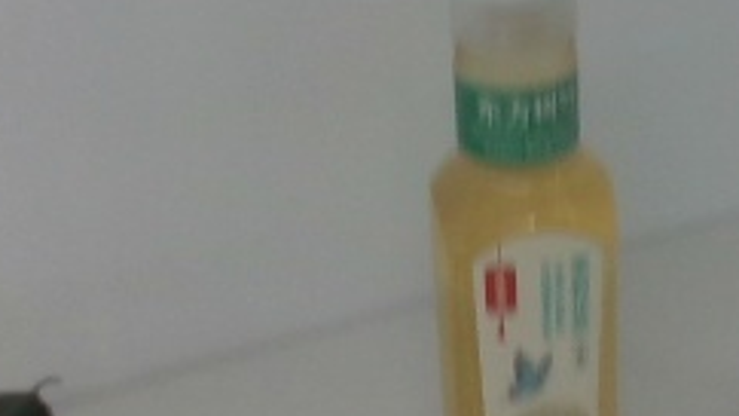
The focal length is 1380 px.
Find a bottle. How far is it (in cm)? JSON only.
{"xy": [520, 188], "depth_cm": 43.8}
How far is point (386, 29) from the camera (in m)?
0.571
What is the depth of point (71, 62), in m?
0.526
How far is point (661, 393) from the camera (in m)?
0.568
